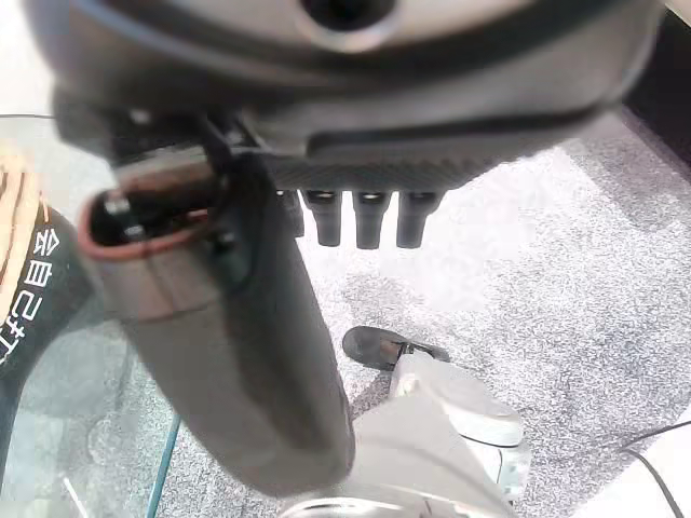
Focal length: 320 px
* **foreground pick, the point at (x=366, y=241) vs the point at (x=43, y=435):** point at (x=366, y=241)
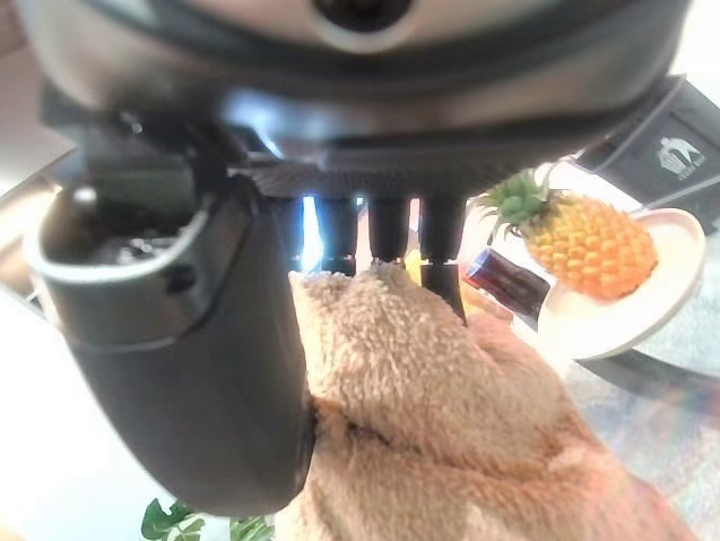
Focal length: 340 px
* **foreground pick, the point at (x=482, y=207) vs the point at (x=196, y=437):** point at (x=196, y=437)
